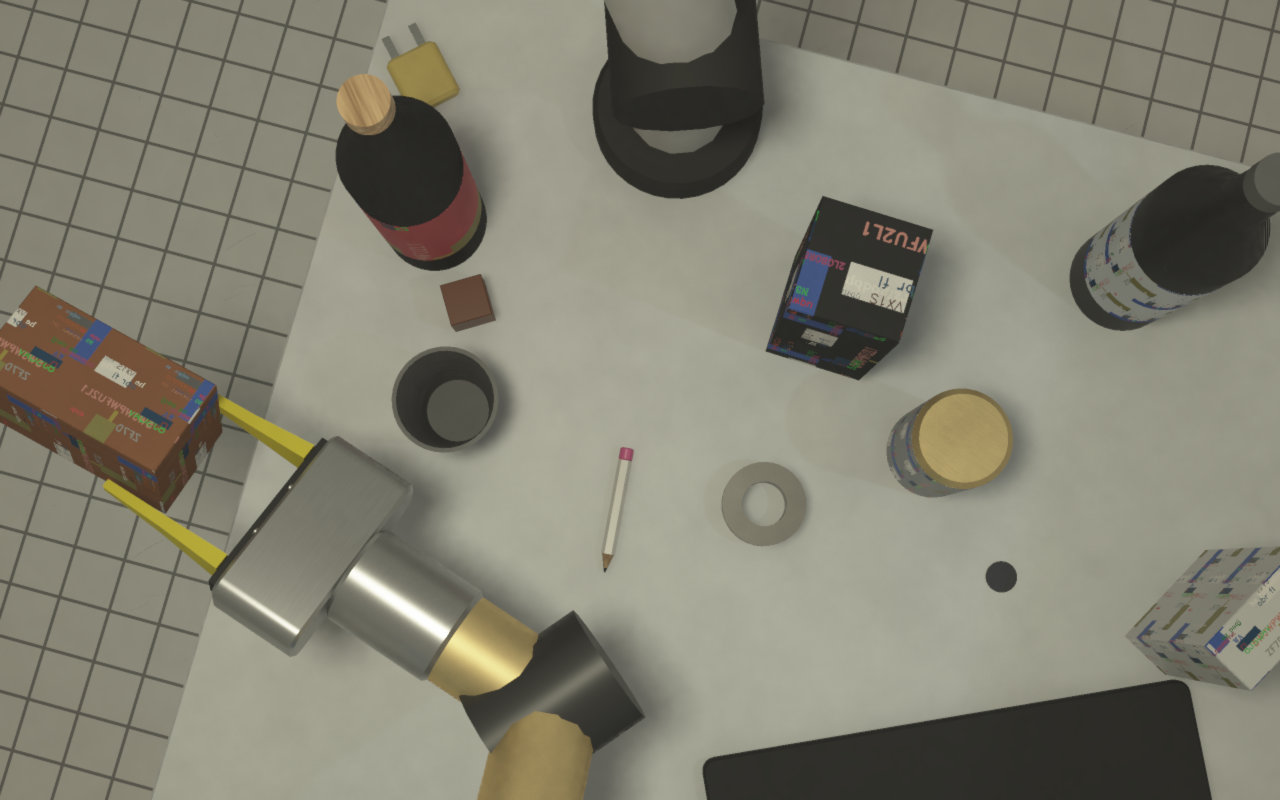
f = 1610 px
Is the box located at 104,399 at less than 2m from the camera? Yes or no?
yes

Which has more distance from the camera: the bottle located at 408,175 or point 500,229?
point 500,229

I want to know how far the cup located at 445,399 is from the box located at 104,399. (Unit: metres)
0.281

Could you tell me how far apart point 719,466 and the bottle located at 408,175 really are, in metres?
0.334

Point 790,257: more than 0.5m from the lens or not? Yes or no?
yes

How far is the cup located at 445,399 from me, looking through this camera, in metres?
1.168

